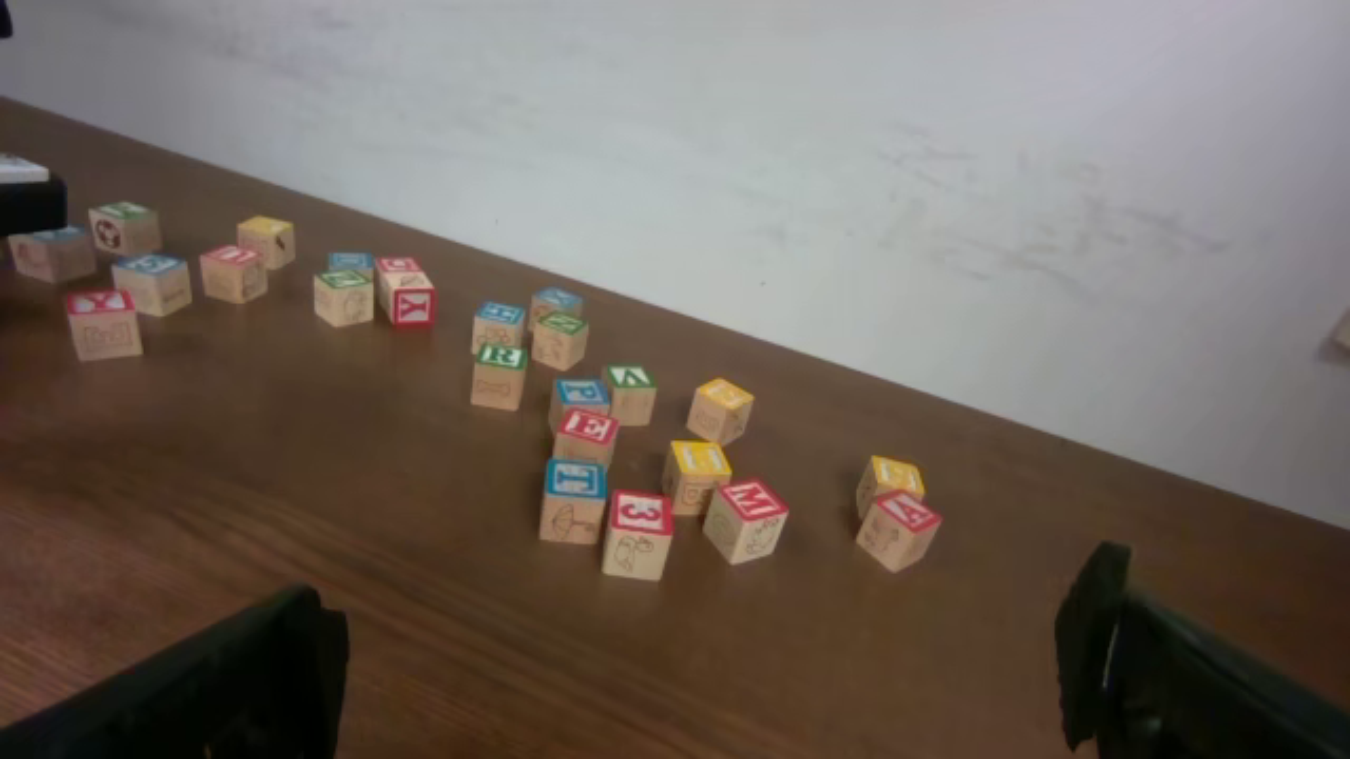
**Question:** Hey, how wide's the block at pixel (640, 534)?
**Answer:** Approximately 3.0 cm.

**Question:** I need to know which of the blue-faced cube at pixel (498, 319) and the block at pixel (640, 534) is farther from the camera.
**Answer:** The blue-faced cube.

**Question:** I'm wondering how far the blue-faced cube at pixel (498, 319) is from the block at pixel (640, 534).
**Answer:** Approximately 22.4 cm.

